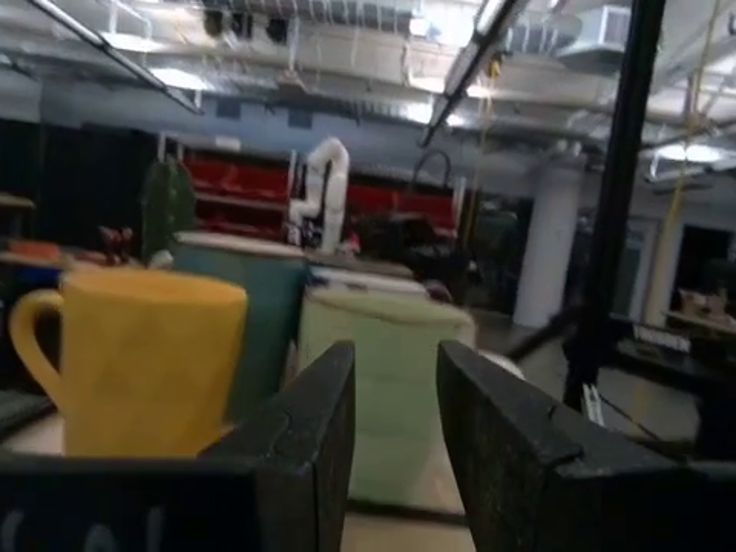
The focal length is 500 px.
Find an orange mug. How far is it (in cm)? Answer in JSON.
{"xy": [149, 361], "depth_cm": 21.7}
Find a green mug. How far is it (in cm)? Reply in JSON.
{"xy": [387, 382], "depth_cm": 22.5}
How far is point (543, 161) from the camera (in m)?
4.697
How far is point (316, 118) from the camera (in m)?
4.650
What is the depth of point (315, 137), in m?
4.597
